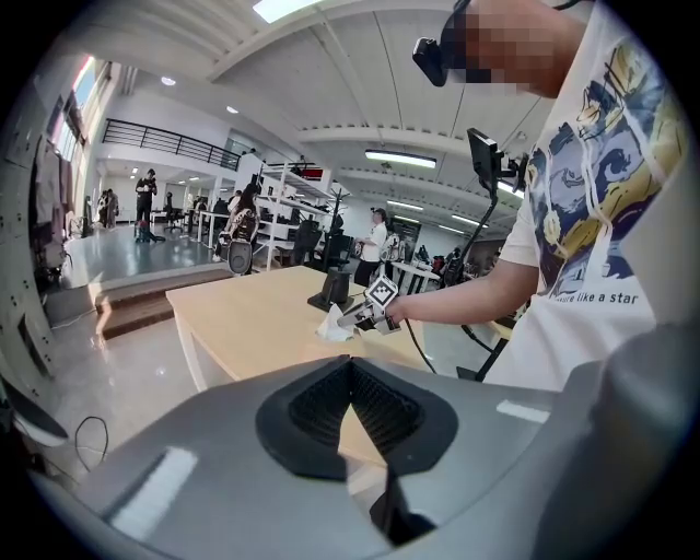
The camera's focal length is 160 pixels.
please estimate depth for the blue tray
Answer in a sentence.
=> I can't find the blue tray in this picture.
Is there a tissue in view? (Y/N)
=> Y
